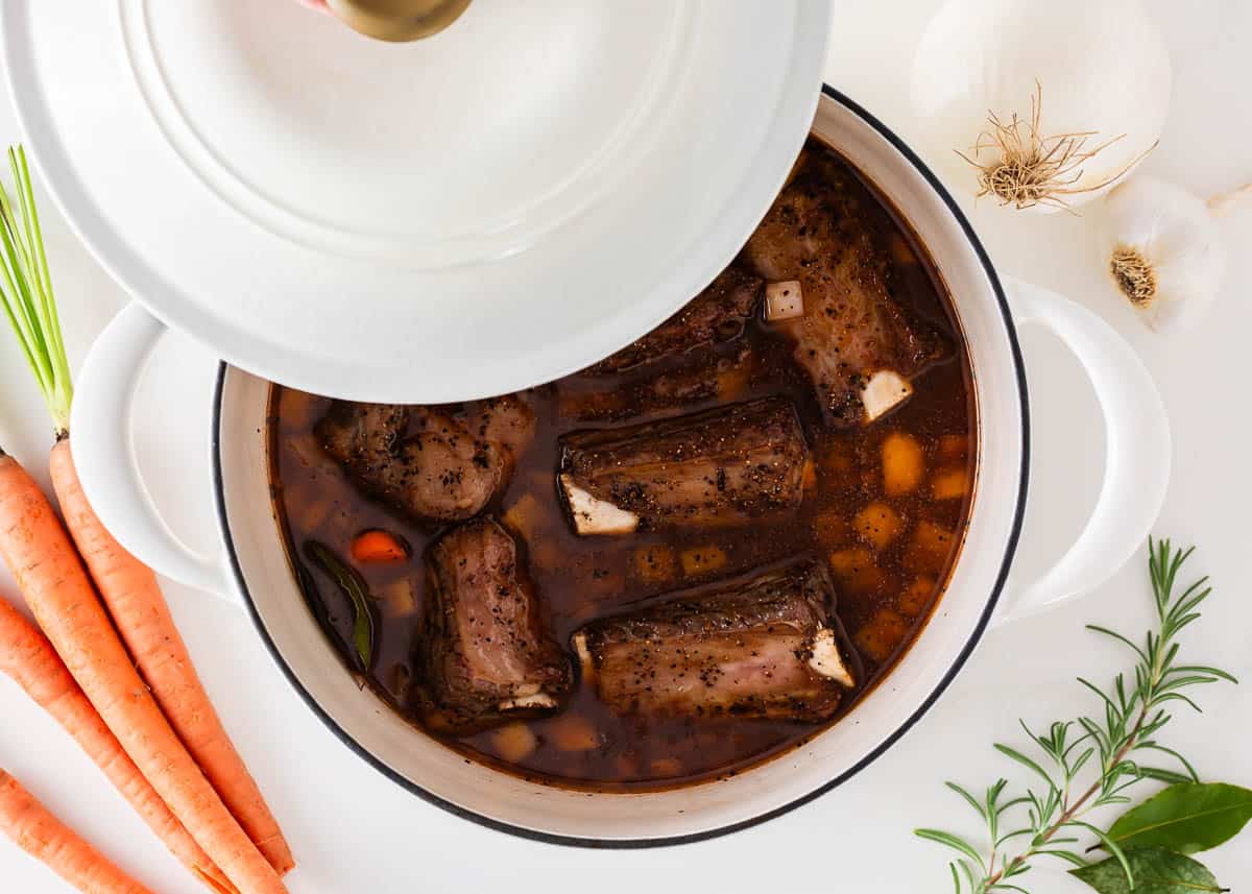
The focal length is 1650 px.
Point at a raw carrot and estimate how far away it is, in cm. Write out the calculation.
Location: (165, 660)
Edge pixels: (52, 450), (282, 870)
Apparent size = √((282 − 52)² + (870 − 450)²) = 479 px
Actual size ≈ 17.2 cm
Depth = focal length × actual size ÷ apparent size = 1650 × 17.2 ÷ 479 = 59.2 cm
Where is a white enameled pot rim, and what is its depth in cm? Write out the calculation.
Location: (793, 804)
Edge pixels: (336, 735), (1025, 404)
Apparent size = √((1025 − 336)² + (735 − 404)²) = 764 px
Actual size ≈ 24.0 cm
Depth = focal length × actual size ÷ apparent size = 1650 × 24.0 ÷ 764 = 51.8 cm
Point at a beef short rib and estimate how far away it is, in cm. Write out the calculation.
Location: (724, 651)
Edge pixels: (583, 663), (837, 638)
Apparent size = √((837 − 583)² + (663 − 638)²) = 255 px
Actual size ≈ 8.4 cm
Depth = focal length × actual size ÷ apparent size = 1650 × 8.4 ÷ 255 = 54.4 cm
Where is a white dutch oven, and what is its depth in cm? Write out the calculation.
Location: (787, 771)
Edge pixels: (148, 561), (1162, 463)
Apparent size = √((1162 − 148)² + (561 − 463)²) = 1019 px
Actual size ≈ 32.6 cm
Depth = focal length × actual size ÷ apparent size = 1650 × 32.6 ÷ 1019 = 52.8 cm
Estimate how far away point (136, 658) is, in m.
0.601
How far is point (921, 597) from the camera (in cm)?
55.1
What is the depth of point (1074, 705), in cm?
59.2
